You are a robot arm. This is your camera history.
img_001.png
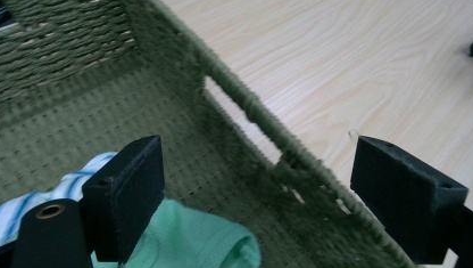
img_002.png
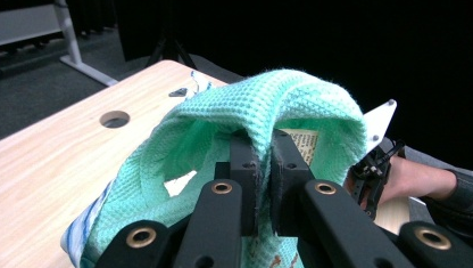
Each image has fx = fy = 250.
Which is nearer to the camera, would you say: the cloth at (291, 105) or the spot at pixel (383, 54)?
cloth at (291, 105)

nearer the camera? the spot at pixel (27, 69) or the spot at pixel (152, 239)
spot at pixel (152, 239)

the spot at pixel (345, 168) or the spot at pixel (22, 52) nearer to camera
spot at pixel (345, 168)

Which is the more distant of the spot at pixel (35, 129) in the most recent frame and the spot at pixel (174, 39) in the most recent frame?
spot at pixel (174, 39) in the most recent frame

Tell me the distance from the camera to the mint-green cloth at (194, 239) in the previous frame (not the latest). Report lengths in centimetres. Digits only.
17

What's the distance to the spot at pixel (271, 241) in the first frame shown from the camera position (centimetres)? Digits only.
21

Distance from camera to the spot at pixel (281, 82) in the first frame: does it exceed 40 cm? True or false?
False

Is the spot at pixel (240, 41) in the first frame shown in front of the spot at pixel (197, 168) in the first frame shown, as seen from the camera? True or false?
False

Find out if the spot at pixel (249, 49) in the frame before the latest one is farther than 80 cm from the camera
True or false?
False

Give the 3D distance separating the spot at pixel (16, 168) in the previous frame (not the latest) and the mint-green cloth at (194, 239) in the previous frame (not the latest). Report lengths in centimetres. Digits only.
18

